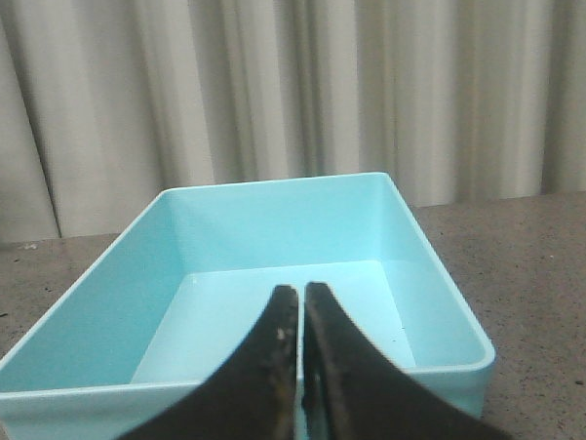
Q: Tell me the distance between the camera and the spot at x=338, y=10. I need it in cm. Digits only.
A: 59.0
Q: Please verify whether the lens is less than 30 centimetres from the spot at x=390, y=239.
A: No
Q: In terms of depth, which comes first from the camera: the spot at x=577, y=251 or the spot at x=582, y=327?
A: spot at x=582, y=327
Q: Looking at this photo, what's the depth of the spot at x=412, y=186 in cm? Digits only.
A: 69.6
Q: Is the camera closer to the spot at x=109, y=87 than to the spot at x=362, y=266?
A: No
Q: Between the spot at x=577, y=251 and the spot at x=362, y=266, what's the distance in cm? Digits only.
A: 24.3
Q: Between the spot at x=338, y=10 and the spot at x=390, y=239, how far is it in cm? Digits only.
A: 30.8
